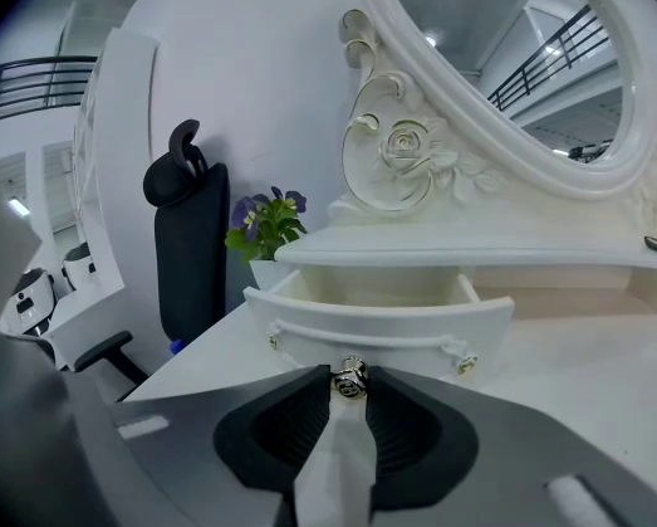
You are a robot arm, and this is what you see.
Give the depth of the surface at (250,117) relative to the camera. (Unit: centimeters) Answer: 37.4
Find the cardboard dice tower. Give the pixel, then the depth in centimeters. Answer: not in the image
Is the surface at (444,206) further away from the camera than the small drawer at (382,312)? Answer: yes
